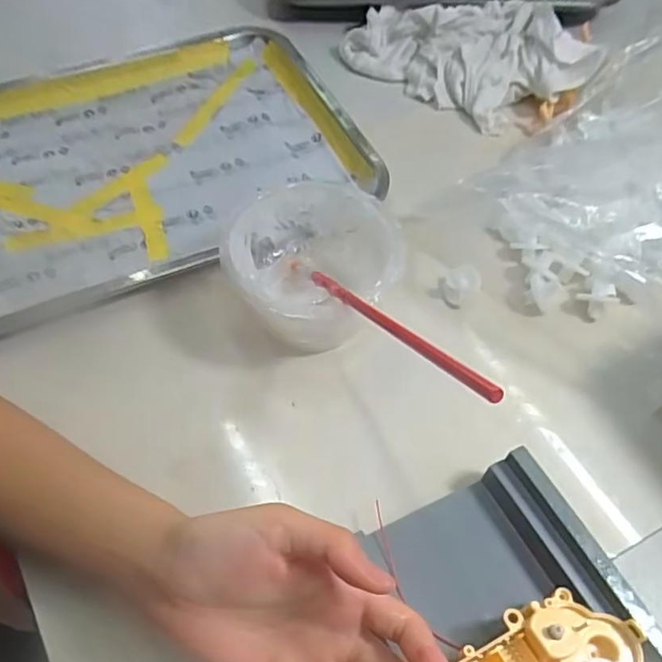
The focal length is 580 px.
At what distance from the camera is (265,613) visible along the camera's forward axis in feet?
0.793

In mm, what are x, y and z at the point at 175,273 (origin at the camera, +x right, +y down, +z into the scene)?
(-112, -37, 429)

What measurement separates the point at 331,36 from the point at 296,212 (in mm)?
302

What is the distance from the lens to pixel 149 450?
365 mm

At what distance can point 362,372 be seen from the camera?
1.270ft

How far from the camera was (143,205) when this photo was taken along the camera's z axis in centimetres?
48.0

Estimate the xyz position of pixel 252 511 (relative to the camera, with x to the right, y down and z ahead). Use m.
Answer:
(-0.034, 0.079, 0.241)

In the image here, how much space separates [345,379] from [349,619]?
0.175 meters

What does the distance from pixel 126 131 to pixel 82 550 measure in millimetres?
380

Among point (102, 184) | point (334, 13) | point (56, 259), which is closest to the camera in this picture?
point (56, 259)

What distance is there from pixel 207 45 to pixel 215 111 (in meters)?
0.081

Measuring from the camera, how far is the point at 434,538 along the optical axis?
33.0 cm

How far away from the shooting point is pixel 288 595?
0.240 metres

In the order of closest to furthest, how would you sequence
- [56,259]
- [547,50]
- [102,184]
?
[56,259] → [102,184] → [547,50]

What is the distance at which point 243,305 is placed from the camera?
1.355 ft

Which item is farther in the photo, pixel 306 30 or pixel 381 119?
pixel 306 30

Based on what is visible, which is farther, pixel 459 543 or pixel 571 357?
pixel 571 357

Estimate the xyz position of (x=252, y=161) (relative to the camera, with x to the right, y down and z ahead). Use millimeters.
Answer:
(-66, -134, 515)

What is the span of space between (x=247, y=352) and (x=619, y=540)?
0.865 ft

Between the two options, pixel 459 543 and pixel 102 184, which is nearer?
pixel 459 543

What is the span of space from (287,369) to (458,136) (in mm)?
292

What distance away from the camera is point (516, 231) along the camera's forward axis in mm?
444

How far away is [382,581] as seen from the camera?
21.6 cm
